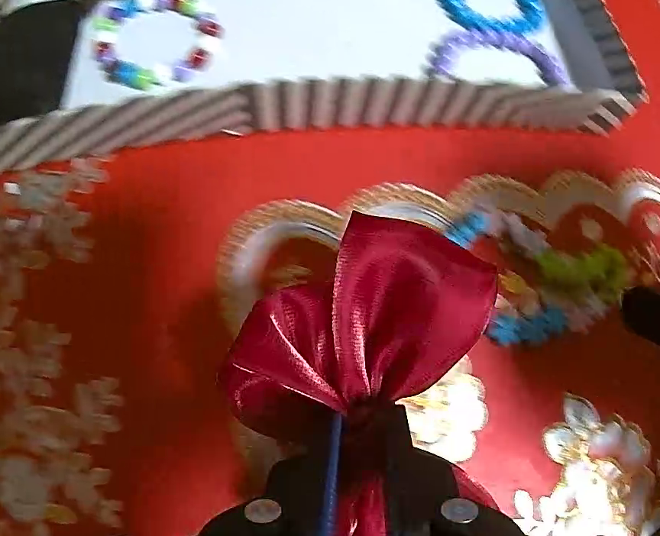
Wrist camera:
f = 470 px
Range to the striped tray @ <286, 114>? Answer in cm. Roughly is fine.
That's 18 centimeters.
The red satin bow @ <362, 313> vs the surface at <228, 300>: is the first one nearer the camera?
yep
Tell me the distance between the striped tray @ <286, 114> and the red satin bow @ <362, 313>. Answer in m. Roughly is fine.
That's roughly 0.10 meters.
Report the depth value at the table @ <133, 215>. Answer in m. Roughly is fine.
Maybe 0.18 meters.
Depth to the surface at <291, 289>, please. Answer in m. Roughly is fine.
That's 0.13 meters.
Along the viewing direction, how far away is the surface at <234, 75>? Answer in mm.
That's 202 millimeters.
